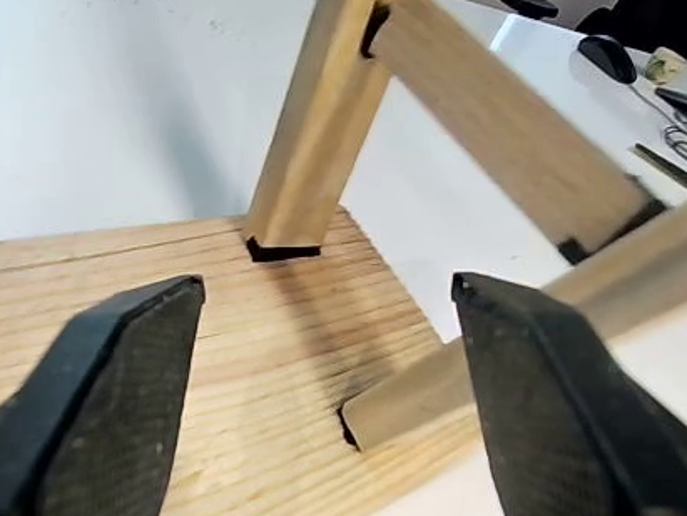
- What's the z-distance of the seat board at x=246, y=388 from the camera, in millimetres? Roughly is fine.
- I'd say 181 mm.
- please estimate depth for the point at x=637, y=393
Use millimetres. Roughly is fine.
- Somewhere near 62 mm.
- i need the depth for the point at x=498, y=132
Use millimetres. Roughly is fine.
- The camera is 141 mm from the point at x=498, y=132.
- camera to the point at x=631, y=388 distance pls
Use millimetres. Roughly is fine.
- It's 62 mm away.
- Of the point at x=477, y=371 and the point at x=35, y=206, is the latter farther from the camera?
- yes
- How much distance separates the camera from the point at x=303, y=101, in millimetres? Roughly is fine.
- It's roughly 180 mm from the lens.
